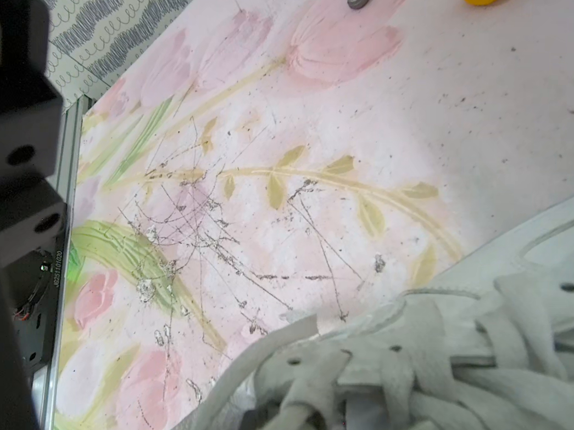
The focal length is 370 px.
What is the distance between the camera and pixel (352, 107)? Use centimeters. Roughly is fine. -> 27
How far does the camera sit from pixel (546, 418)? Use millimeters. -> 82
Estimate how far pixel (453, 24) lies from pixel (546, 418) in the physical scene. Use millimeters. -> 231
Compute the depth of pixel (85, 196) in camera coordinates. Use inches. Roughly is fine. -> 18
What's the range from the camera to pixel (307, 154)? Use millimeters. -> 273
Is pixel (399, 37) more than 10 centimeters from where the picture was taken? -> yes
